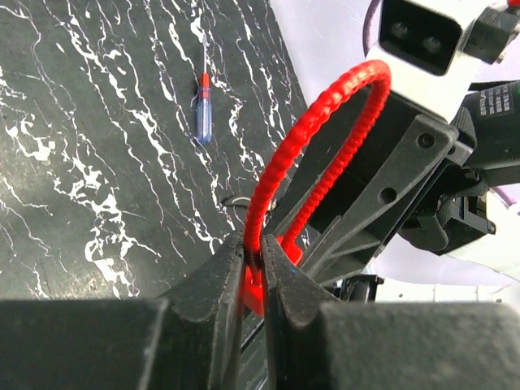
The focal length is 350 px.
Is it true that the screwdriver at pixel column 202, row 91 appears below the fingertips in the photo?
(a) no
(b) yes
(a)
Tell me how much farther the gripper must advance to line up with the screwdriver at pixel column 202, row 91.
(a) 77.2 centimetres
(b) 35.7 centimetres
(b)
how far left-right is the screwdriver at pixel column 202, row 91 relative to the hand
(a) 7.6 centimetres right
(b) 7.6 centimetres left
(b)
